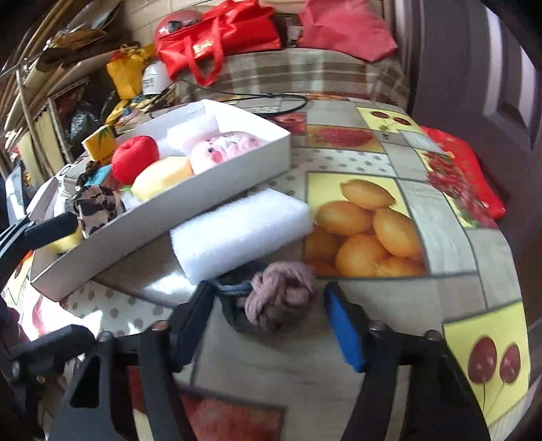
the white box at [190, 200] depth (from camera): 159 mm
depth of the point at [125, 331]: 109 mm
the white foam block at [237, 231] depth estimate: 123 mm
